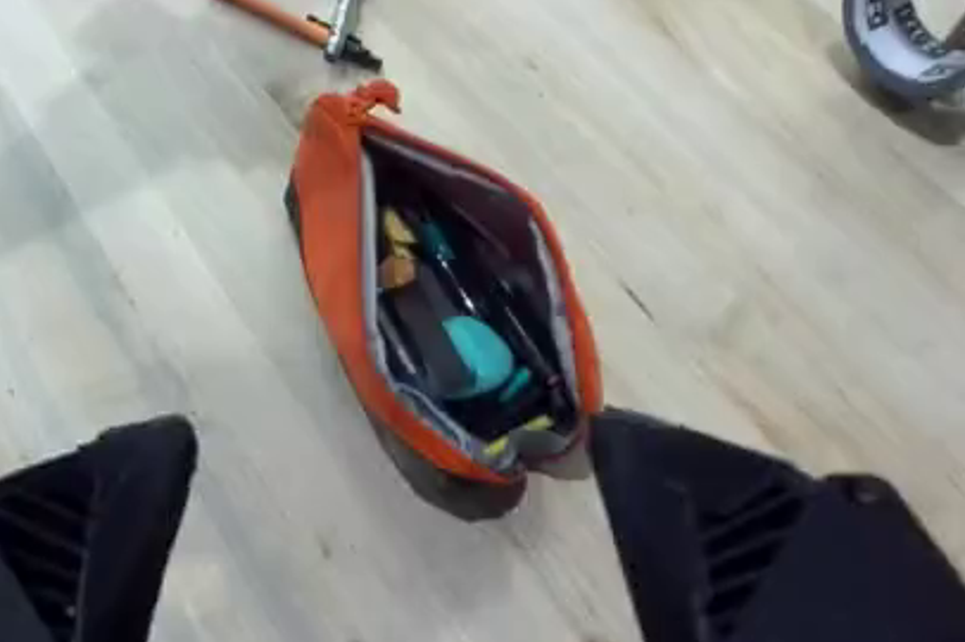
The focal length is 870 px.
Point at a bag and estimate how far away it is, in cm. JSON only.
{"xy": [448, 300], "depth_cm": 43.6}
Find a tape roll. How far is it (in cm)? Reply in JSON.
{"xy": [911, 63], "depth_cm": 48.9}
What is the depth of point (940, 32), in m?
0.52
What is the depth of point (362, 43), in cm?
55.7
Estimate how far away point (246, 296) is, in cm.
48.6
